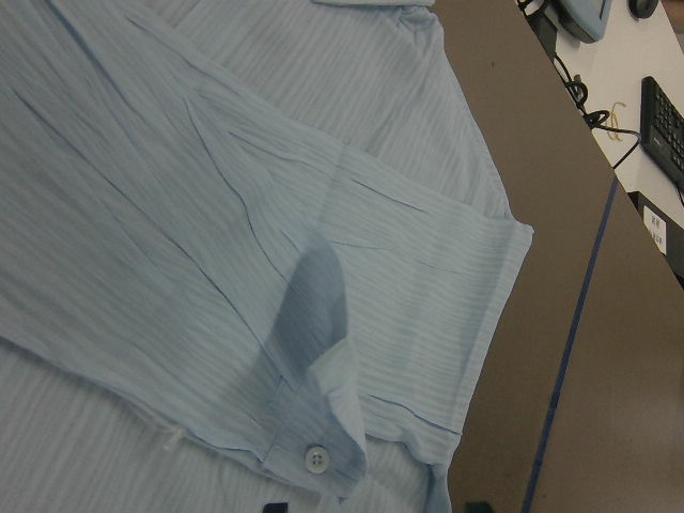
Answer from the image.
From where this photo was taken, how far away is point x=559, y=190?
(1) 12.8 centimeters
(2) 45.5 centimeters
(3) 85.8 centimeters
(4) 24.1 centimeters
(2)
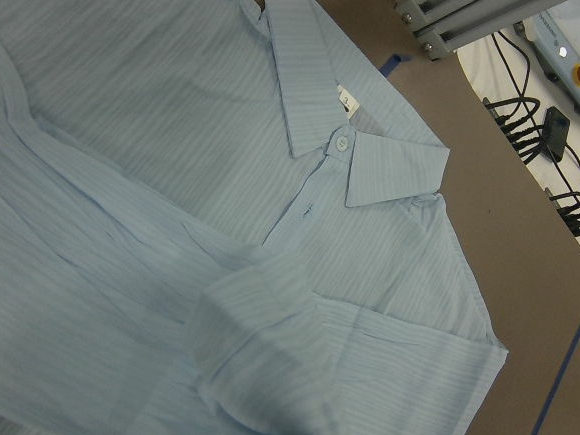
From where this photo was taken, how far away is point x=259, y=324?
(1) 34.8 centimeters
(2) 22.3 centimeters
(2)
